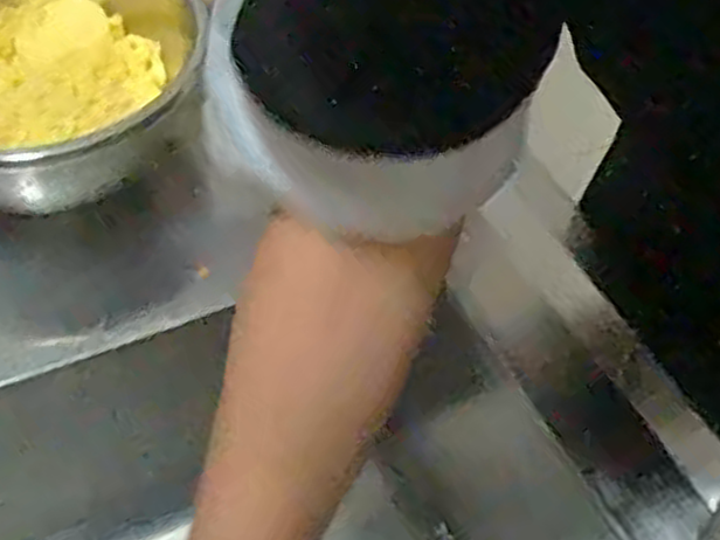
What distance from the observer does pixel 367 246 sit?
354mm

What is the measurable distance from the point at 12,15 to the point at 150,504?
367mm

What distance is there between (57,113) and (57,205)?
0.059 m

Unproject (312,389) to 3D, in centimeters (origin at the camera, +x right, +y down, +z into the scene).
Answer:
(-2.0, 5.0, 36.8)

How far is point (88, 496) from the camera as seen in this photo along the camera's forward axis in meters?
0.642

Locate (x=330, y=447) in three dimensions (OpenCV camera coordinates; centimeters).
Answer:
(-1.3, 7.6, 38.4)

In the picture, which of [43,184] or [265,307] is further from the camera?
[43,184]

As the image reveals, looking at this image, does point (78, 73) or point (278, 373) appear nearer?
point (278, 373)

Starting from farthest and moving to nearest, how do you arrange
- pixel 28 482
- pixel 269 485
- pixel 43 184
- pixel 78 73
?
pixel 28 482 > pixel 78 73 > pixel 43 184 > pixel 269 485

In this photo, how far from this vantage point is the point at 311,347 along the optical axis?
362 millimetres

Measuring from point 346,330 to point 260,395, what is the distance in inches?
1.77

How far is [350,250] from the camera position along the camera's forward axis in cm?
35.3

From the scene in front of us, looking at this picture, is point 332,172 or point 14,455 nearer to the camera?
point 332,172

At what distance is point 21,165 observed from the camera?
1.472 ft

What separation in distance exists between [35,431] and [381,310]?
0.356m

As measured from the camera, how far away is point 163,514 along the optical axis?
2.188 ft

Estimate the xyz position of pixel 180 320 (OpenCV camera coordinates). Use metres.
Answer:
(-0.103, 0.029, 0.501)

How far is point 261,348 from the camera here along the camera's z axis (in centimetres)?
36.4

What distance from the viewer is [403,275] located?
14.34 inches

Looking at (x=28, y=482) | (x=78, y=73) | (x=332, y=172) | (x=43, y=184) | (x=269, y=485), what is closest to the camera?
(x=332, y=172)

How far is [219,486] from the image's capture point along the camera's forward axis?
37.2 cm

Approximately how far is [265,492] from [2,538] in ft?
1.126

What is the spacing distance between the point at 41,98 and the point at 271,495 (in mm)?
303
